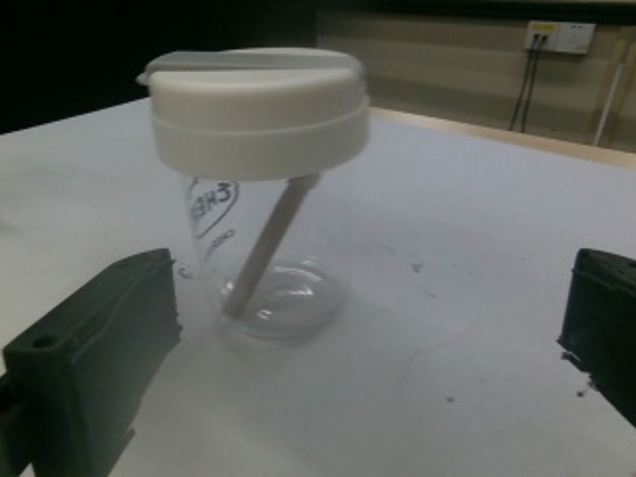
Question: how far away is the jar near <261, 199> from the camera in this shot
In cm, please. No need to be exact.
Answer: Approximately 15cm

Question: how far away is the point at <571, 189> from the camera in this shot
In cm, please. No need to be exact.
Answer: Approximately 32cm

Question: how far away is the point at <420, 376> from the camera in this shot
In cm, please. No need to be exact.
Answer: Approximately 18cm

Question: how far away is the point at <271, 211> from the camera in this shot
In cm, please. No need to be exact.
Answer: Approximately 16cm

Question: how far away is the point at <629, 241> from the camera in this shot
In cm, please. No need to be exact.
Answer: Approximately 26cm

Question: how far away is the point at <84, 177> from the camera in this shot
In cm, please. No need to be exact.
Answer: Approximately 36cm

